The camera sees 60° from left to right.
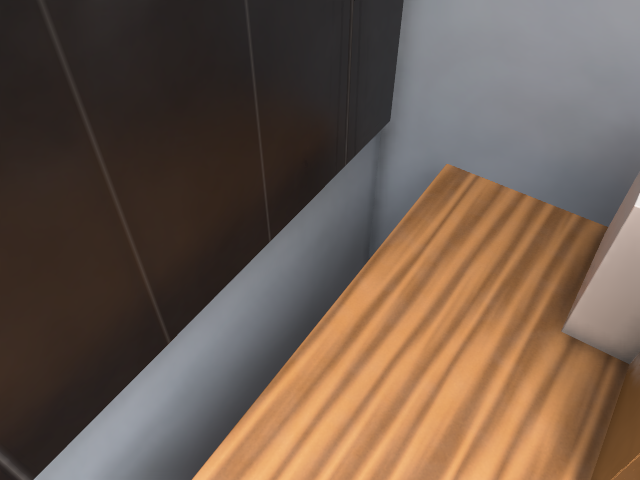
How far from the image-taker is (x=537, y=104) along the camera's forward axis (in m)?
1.074

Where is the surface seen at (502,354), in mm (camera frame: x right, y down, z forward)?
(281, 177, 854)

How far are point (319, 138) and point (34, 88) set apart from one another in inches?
20.92

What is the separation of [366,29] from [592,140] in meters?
0.491

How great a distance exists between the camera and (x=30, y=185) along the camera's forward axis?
49.9 cm

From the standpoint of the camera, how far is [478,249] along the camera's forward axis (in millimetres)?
999

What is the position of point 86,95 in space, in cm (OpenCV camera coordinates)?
(-21.5, -13.3, 50.9)

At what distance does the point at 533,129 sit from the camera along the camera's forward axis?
1.112 metres

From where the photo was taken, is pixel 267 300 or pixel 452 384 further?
pixel 267 300

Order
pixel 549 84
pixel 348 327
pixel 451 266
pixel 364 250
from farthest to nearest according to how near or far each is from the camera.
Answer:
1. pixel 364 250
2. pixel 549 84
3. pixel 451 266
4. pixel 348 327

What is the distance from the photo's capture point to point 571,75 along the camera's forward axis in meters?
1.002

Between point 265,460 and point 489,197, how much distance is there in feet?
2.152

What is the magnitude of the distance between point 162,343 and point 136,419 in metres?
0.247

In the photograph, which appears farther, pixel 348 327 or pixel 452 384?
pixel 348 327

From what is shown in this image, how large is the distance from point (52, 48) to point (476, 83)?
0.866 metres

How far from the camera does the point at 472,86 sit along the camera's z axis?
1.130m

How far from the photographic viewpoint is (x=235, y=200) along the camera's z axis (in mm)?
797

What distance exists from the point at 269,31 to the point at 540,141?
66.4 centimetres

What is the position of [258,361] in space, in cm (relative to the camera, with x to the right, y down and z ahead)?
(-14.5, 28.7, 130.7)

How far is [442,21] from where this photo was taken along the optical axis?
3.539ft

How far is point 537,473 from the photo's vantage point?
733 mm

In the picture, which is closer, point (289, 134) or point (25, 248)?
point (25, 248)

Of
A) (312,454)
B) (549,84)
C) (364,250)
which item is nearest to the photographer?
(312,454)
